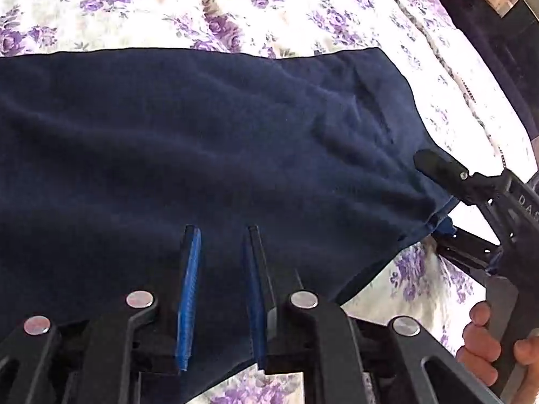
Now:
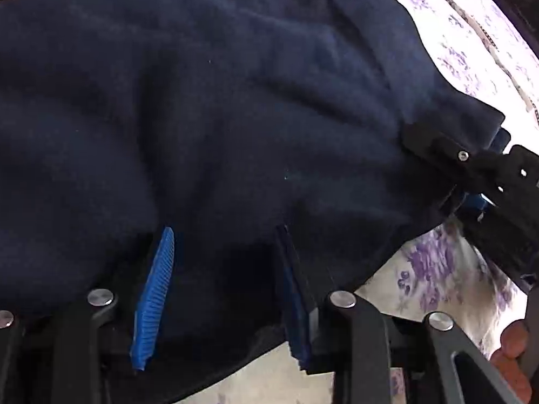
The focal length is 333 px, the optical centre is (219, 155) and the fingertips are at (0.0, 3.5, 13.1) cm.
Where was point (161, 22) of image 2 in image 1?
[246, 84]
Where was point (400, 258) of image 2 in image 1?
[392, 264]
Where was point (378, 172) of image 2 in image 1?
[380, 204]
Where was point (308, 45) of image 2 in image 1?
[341, 108]
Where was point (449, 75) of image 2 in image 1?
[433, 132]
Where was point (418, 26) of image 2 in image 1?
[414, 91]
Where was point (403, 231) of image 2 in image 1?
[398, 243]
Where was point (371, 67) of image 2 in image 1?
[381, 126]
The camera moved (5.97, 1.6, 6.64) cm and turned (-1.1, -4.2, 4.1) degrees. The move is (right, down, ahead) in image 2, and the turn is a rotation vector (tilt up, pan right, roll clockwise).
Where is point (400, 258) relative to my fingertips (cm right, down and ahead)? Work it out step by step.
In image 1: (392, 264)
Lens distortion: too large to triangulate
Estimated depth ≈ 13.7 cm
Right of the camera ≈ 8.6 cm
Down from the camera ≈ 5.0 cm
From the fingertips = (right, down, depth) - fingertips = (8.6, 5.0, 13.7) - (0.0, 3.5, 13.1) = (8.6, 1.5, 0.6) cm
Between the fingers? no
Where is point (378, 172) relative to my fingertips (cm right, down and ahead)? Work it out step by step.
In image 1: (380, 204)
Lens distortion: too large to triangulate
Estimated depth ≈ 14.8 cm
Right of the camera ≈ 7.7 cm
Down from the camera ≈ 0.8 cm
From the fingertips = (right, down, depth) - fingertips = (7.7, 0.8, 14.8) - (0.0, 3.5, 13.1) = (7.7, -2.7, 1.7) cm
Between the fingers? no
